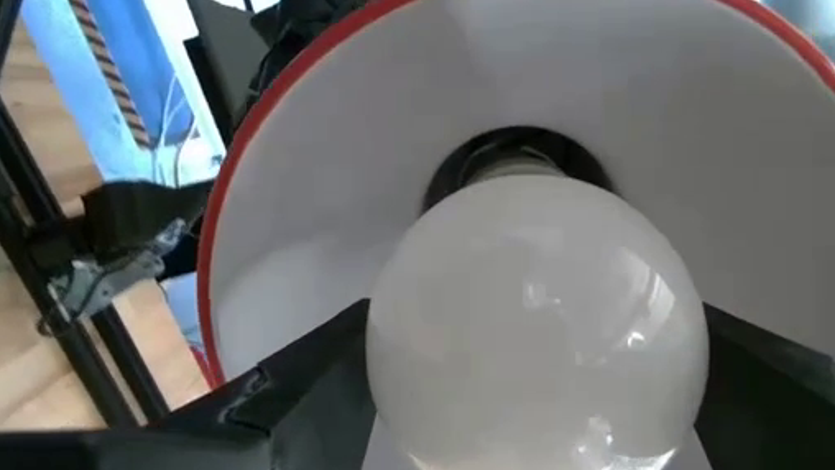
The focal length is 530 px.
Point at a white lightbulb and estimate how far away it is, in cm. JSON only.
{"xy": [536, 349], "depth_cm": 8.0}
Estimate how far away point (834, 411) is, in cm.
6.2
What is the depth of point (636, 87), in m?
0.116
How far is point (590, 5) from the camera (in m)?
0.106
